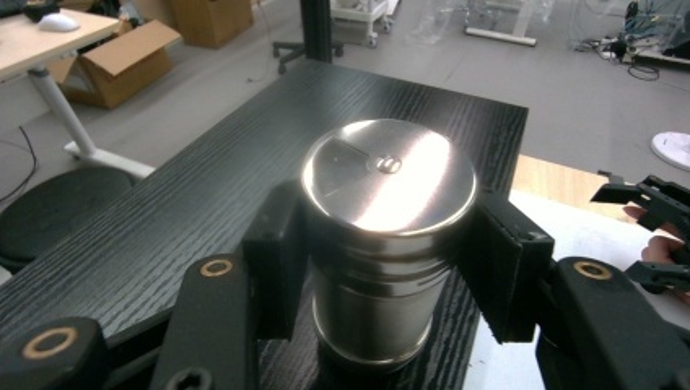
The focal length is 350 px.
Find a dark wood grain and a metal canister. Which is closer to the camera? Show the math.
Dark wood grain: at (106, 278), depth ≈ 16.0 cm
Metal canister: at (389, 179), depth ≈ 6.9 cm
Compare the depths: 6.9 < 16.0
Closer to the camera: metal canister
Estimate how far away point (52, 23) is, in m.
0.985
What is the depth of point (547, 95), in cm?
197.9
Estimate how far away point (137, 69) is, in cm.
189.8
